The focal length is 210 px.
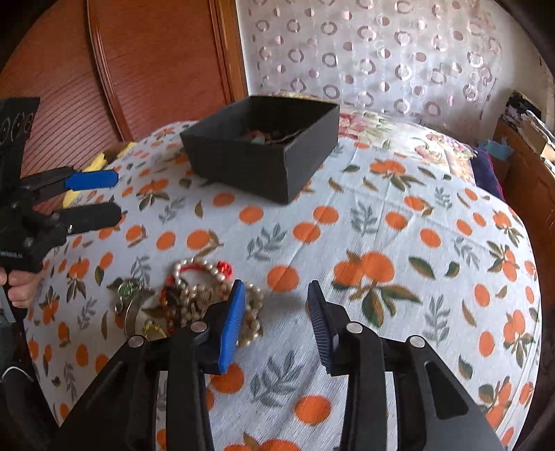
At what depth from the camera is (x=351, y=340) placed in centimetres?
7.3

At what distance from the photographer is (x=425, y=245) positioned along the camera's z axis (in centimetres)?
14.4

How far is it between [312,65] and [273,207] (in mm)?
1994

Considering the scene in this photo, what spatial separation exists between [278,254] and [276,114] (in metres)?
0.19

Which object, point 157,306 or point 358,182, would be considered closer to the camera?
point 157,306

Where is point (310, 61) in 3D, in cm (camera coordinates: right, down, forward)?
(30.4, -155.1, 144.1)

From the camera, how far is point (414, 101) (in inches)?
49.85

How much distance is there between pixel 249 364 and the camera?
10.7 cm

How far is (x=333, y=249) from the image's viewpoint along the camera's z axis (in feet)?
0.50

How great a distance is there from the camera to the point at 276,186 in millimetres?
170

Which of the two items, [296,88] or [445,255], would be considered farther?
[296,88]

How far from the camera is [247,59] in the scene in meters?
1.63

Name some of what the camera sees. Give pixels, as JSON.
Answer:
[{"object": "wooden headboard", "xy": [145, 62]}]

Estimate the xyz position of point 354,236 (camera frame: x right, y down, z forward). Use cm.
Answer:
(6.0, 0.2, 15.7)

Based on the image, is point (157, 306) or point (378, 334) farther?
point (157, 306)

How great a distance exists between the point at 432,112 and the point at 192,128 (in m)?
1.99

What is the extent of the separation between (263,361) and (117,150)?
0.67 metres

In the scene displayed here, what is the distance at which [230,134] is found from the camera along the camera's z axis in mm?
246
